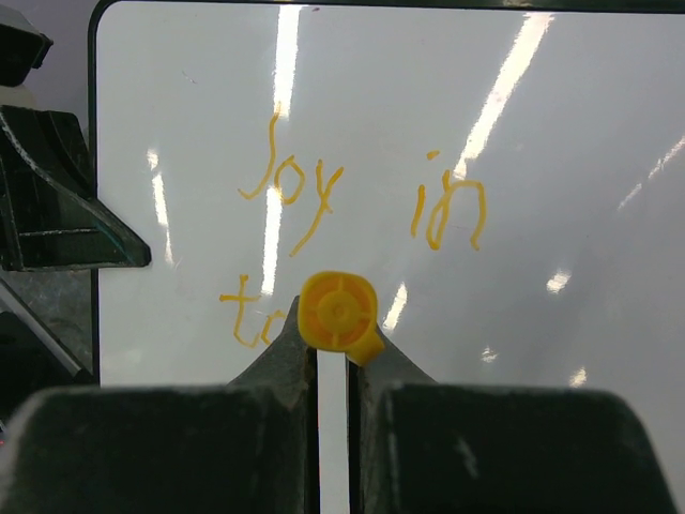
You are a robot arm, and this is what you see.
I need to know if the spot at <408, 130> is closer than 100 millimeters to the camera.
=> No
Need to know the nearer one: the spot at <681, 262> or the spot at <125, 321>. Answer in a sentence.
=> The spot at <681, 262> is the nearer one.
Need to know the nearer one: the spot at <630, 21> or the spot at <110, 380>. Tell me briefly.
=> Looks like the spot at <630, 21>.
